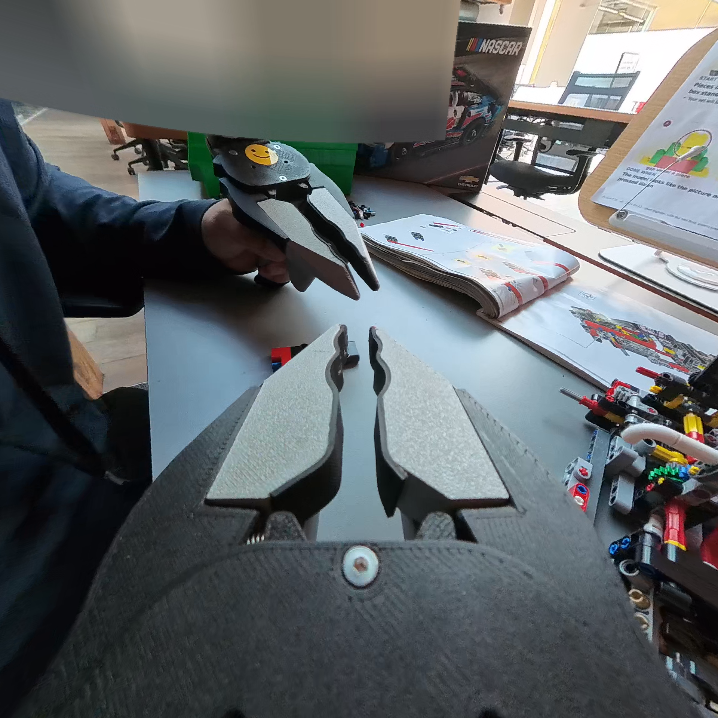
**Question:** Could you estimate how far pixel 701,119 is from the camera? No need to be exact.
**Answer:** approx. 14 inches

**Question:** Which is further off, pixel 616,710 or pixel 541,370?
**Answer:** pixel 541,370

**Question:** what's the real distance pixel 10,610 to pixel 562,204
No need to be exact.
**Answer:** approx. 118 inches

